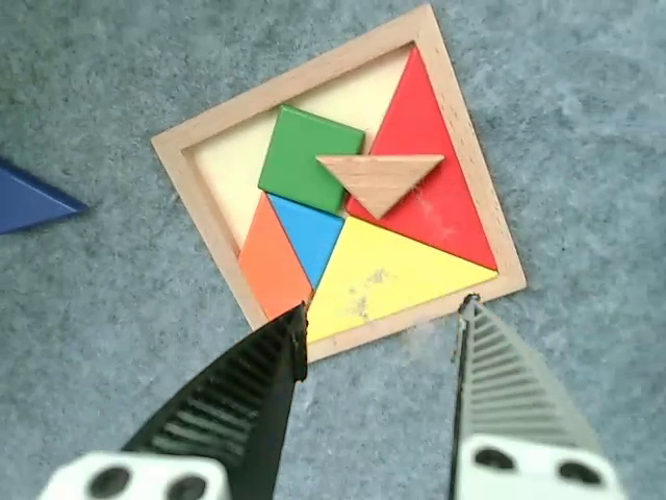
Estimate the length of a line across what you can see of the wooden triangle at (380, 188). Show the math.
Real span ~ 2.5 cm
Edge pixels: (380, 155), (380, 218)
Apparent span = 218 - 155 = 63 px
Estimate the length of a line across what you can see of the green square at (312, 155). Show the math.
Real span ~ 3.6 cm
Edge pixels: (296, 203), (325, 118)
Apparent span = sqrt((325 - 296)**2 + (203 - 118)**2) = 90 px
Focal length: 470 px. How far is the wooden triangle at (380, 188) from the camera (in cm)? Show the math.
Depth = focal length * real span / apparent span = 470 * 2.5 / 63 = 18.7 cm
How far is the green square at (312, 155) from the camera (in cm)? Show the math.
Depth = focal length * real span / apparent span = 470 * 3.6 / 90 = 18.8 cm
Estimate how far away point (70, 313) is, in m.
0.233
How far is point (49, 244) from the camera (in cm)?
22.3
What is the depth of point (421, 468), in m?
0.244
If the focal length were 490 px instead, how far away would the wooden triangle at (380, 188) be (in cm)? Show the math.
Depth = focal length * real span / apparent span = 490 * 2.5 / 63 = 19.4 cm
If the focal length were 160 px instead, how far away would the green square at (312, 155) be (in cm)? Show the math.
Depth = focal length * real span / apparent span = 160 * 3.6 / 90 = 6.4 cm
